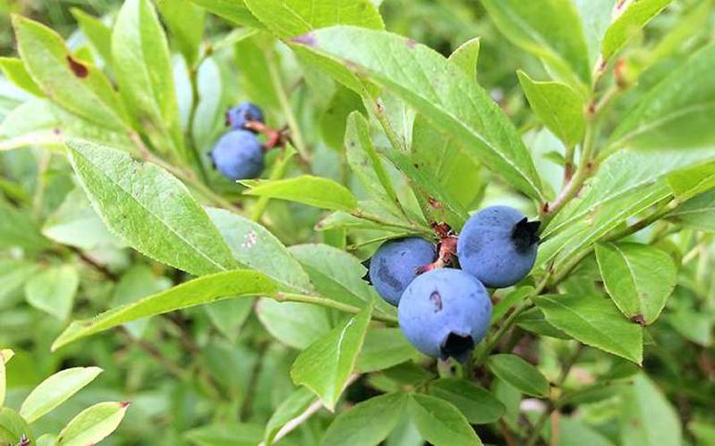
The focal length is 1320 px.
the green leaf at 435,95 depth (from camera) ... 12.1 cm
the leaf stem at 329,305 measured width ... 0.1 cm
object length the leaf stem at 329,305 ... 1.3 cm
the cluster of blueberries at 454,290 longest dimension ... 1.6 cm
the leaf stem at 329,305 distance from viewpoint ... 14.1 cm
